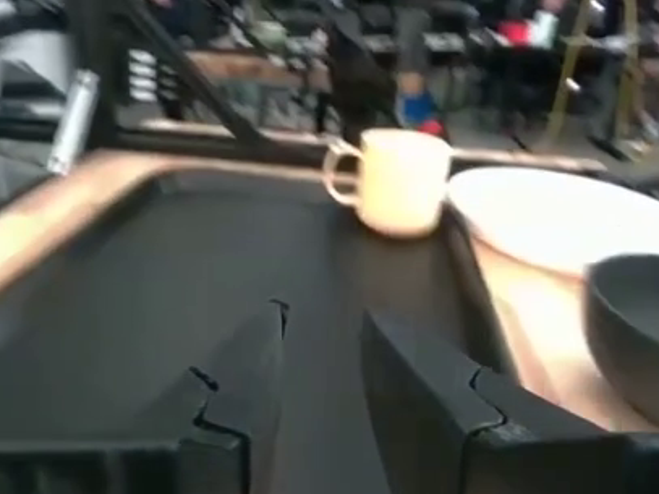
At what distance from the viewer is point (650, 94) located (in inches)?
173.27

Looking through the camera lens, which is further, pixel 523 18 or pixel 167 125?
pixel 523 18

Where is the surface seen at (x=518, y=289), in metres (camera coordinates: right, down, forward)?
(0.167, 0.037, 0.486)

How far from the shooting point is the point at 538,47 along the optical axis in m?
4.097

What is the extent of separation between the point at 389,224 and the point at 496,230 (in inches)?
4.28

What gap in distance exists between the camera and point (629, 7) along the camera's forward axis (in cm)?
410.5

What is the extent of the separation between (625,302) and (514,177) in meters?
0.329

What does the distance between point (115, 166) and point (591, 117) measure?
4621 mm

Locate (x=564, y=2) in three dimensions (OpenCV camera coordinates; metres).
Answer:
(1.730, -1.814, 4.031)

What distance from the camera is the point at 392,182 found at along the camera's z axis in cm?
52.1

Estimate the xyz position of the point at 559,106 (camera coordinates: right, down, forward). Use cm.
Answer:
(184.2, -113.8, 440.6)

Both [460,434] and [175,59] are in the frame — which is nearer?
[460,434]

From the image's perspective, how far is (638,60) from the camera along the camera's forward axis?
4.239 m

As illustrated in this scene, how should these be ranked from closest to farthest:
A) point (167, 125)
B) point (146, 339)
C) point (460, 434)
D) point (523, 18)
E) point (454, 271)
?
point (460, 434), point (146, 339), point (454, 271), point (167, 125), point (523, 18)

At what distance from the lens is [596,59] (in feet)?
14.070

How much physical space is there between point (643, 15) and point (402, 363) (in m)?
5.069

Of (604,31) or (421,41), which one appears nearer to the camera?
(421,41)

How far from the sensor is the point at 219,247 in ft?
1.627

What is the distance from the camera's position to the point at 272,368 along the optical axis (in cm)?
7.5

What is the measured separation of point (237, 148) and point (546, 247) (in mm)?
411

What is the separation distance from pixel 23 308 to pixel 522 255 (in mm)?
441

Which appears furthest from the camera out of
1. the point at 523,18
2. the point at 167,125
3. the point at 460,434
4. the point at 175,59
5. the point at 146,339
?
the point at 523,18

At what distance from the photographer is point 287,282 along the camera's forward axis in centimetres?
45.3
